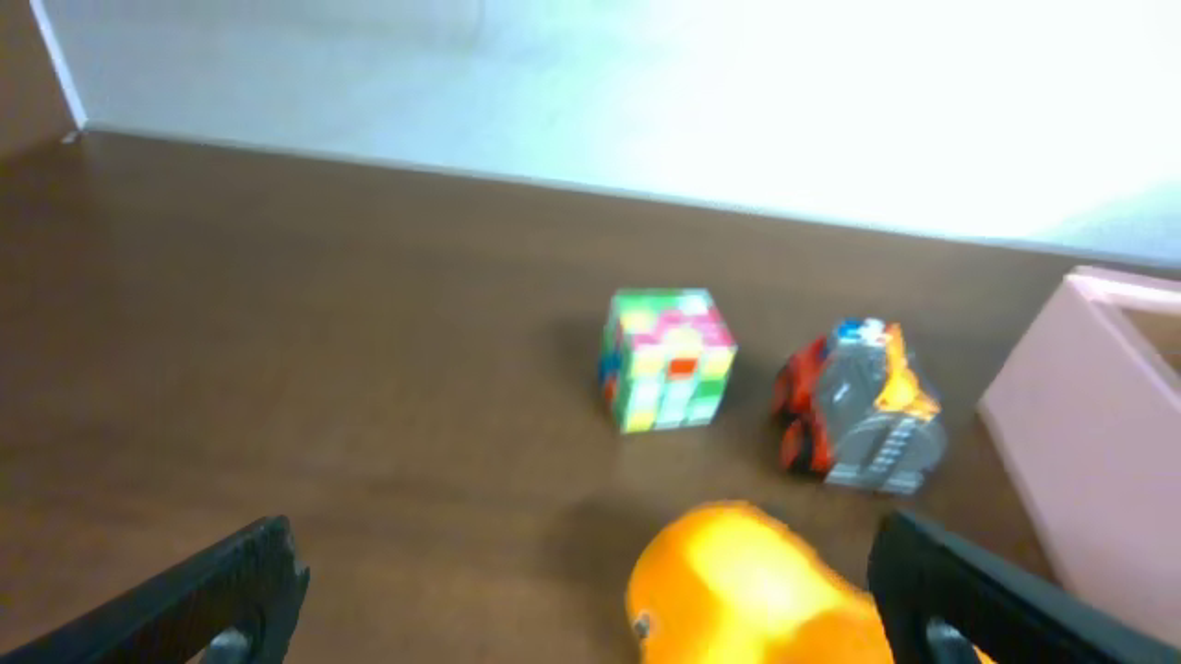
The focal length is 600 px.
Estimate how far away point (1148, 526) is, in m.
0.250
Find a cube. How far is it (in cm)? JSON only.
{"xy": [667, 360], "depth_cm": 31.7}
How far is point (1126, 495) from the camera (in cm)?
26.4
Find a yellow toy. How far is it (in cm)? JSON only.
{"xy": [750, 591], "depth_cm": 20.7}
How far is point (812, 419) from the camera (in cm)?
31.8
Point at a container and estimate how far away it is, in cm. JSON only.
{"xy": [1089, 434], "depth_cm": 29.4}
